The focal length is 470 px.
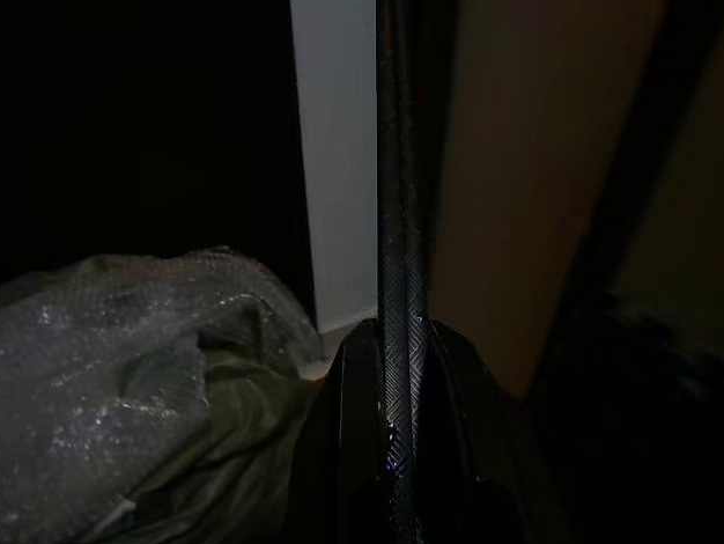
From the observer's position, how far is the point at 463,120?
2.596 ft

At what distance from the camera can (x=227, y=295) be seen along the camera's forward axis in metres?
0.59

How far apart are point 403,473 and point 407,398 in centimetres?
1.3

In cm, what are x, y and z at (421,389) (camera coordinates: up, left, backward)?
(-2.1, -1.1, -8.5)

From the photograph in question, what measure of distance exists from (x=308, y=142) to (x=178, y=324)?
1.338 feet

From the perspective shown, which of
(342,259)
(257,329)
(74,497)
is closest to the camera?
(74,497)

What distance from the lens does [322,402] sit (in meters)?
0.08

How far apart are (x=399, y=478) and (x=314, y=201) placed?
2.691ft

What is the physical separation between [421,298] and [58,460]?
1.602 ft

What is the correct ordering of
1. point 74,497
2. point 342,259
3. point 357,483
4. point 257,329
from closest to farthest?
point 357,483 → point 74,497 → point 257,329 → point 342,259

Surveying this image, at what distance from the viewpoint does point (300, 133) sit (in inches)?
31.53

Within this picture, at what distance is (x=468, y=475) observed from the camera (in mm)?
65

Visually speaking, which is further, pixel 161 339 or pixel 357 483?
pixel 161 339

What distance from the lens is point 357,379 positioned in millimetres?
81

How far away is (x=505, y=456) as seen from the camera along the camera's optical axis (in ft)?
0.22

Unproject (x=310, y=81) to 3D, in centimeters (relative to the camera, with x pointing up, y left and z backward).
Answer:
(30.8, 8.3, -75.5)

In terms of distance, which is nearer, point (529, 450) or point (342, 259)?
point (529, 450)

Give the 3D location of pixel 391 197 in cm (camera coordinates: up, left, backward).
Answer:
(1.7, -0.7, -10.7)

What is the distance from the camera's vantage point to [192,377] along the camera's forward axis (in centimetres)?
50.9

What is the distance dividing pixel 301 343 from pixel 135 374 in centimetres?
26.9

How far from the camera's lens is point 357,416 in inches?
2.90

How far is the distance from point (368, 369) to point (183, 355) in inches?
19.12
